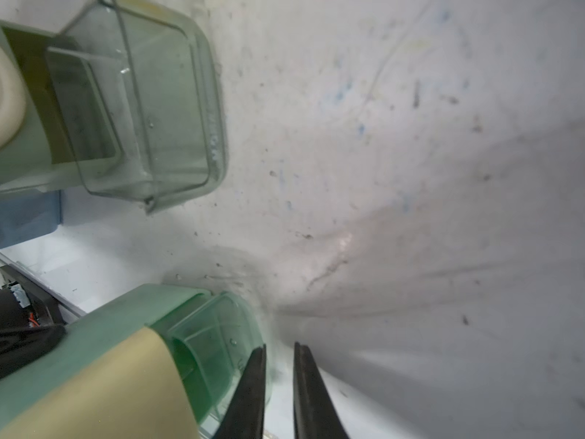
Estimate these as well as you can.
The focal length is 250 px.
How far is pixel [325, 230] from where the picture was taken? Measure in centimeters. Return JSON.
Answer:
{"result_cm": 8.2}
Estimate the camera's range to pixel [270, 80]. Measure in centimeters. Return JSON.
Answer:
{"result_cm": 7.5}
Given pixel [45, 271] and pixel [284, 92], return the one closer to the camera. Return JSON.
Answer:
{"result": "pixel [284, 92]"}
